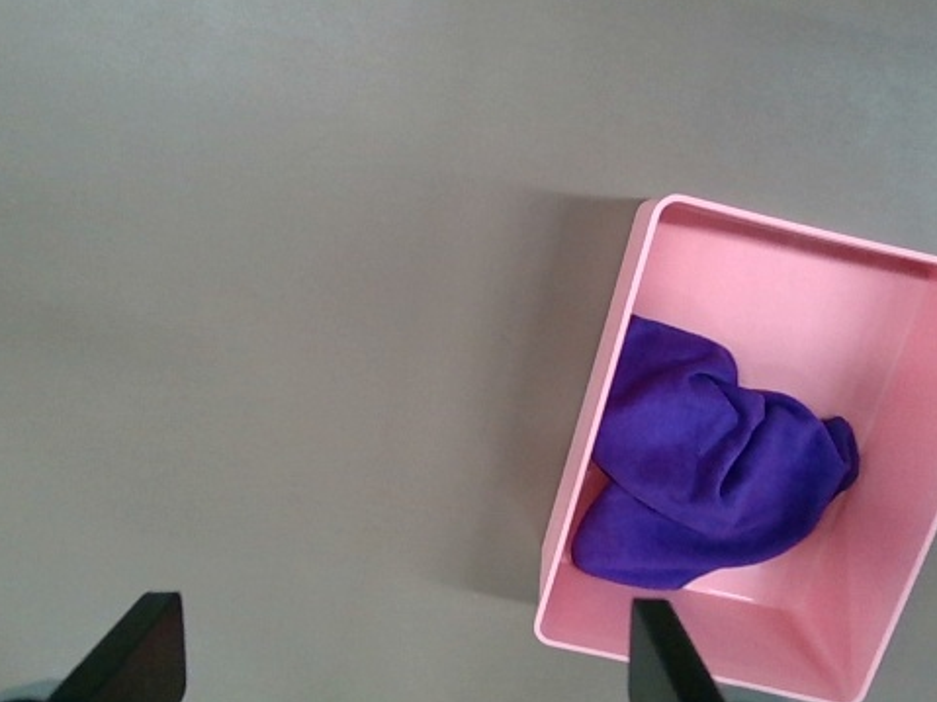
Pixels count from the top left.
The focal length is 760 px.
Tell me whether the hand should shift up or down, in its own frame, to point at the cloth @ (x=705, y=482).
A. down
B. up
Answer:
A
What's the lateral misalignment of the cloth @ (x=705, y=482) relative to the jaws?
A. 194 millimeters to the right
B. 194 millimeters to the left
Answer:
A
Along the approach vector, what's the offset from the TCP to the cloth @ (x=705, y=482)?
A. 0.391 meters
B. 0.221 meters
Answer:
A
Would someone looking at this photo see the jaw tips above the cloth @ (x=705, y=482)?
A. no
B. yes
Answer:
A
